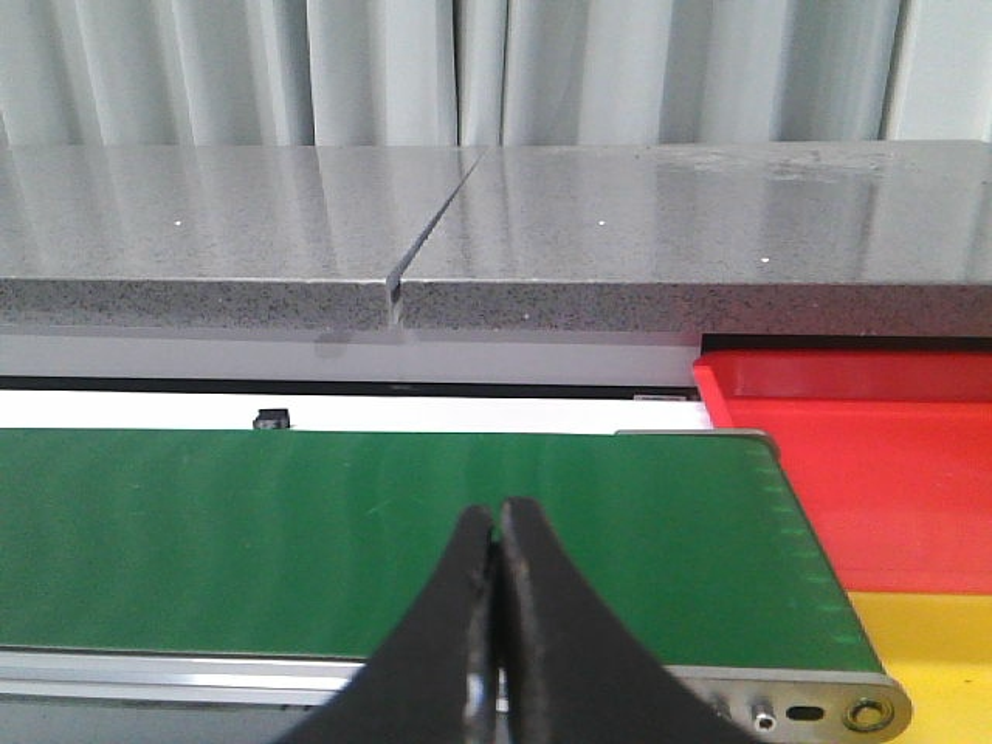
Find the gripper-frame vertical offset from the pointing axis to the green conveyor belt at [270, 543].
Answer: Down: 11.1 cm
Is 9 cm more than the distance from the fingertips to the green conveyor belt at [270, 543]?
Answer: No
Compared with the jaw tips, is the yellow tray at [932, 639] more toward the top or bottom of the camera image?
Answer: Bottom
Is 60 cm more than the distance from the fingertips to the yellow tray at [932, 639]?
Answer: Yes
